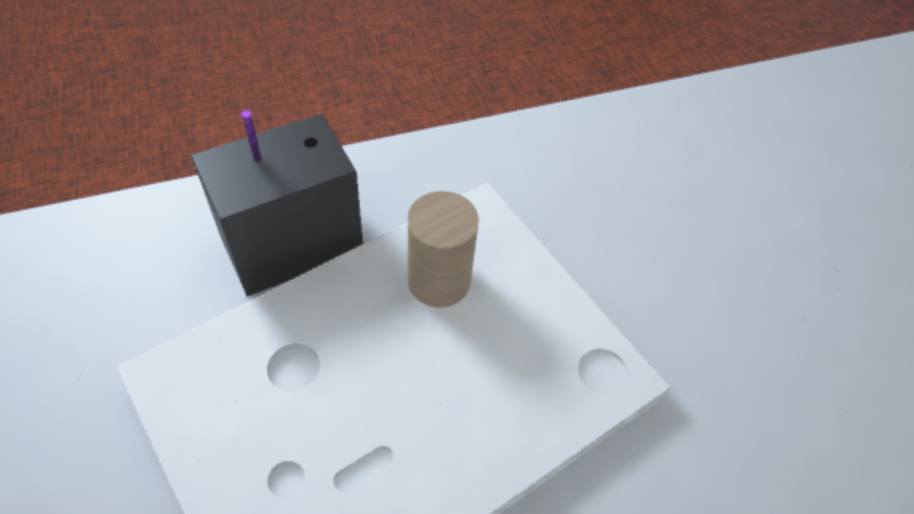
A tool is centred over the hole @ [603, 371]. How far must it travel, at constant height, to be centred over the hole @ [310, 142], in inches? ~6.9 in
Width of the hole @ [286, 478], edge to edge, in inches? ~0.6 in
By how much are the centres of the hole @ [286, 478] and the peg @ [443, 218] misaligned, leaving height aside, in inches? ~4.9 in
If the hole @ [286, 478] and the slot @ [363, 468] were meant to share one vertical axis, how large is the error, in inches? ~1.3 in
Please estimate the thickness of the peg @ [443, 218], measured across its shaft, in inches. ~1.3 in
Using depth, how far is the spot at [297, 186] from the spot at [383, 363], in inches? ~3.7 in
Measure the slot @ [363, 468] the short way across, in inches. ~0.4 in
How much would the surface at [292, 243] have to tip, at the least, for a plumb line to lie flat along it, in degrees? ~0 deg
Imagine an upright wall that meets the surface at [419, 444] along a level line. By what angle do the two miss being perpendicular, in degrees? ~0 deg
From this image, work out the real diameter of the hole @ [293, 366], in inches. ~1.0 in
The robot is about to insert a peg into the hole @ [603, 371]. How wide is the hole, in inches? ~1.0 in
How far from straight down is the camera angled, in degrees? ~35 deg
